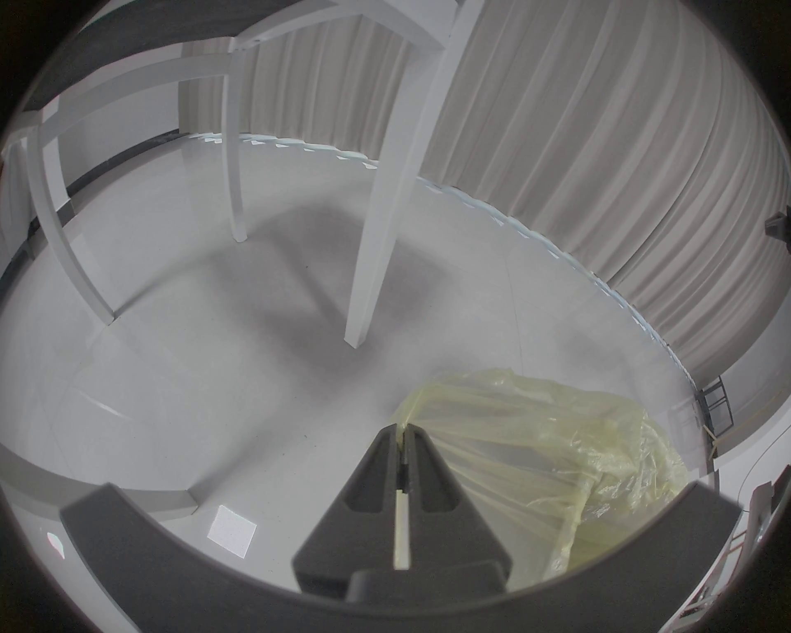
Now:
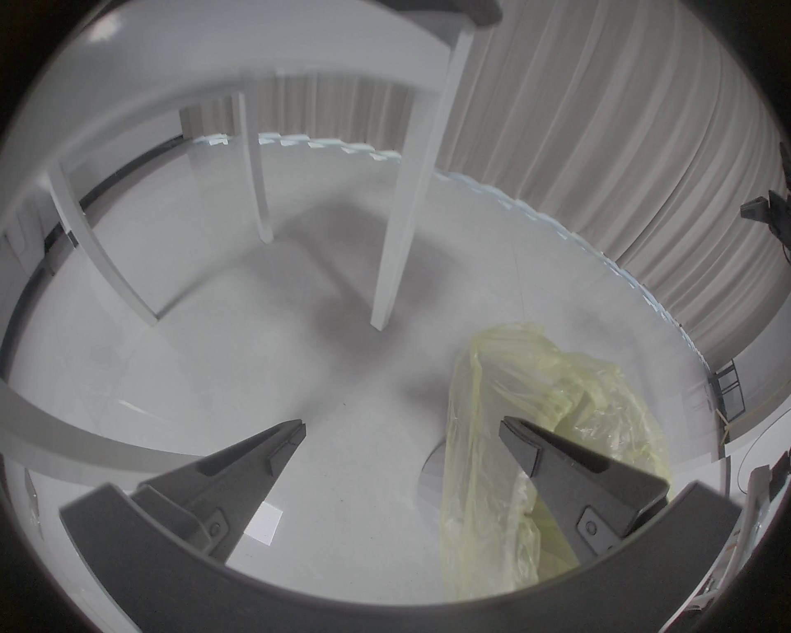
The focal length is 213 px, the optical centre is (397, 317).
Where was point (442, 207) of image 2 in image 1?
[433, 219]
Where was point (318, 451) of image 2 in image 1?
[273, 488]
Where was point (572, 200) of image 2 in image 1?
[565, 219]
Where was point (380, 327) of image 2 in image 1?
[354, 343]
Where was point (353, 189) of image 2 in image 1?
[340, 194]
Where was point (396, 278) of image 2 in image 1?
[374, 287]
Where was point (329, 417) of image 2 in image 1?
[287, 449]
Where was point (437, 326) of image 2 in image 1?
[422, 345]
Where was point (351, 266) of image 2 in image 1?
[328, 273]
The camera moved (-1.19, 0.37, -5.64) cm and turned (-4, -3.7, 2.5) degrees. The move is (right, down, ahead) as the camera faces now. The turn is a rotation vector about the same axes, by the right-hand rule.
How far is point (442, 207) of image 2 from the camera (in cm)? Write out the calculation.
Match in image 1: (433, 219)
Lens distortion: too large to triangulate
Estimated depth ≈ 75.4 cm
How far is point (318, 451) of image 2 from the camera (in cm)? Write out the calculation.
Match in image 1: (273, 488)
Lens distortion: too large to triangulate
Estimated depth ≈ 26.9 cm
